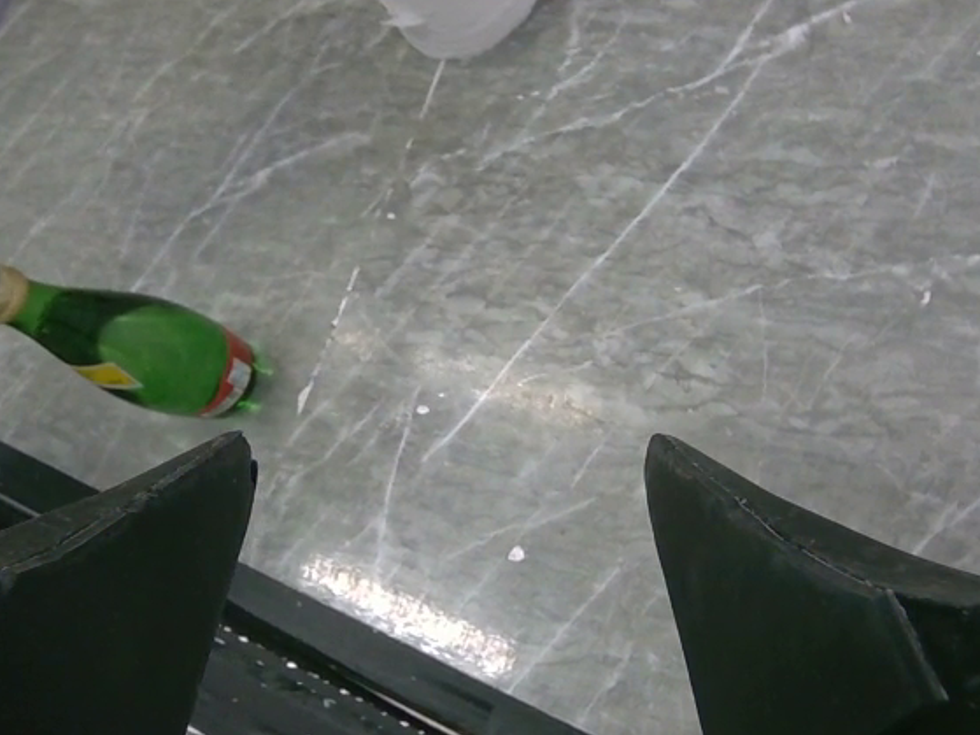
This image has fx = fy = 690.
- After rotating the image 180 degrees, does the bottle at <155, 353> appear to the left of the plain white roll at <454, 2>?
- No
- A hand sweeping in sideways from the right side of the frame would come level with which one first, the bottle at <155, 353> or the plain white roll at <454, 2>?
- The plain white roll
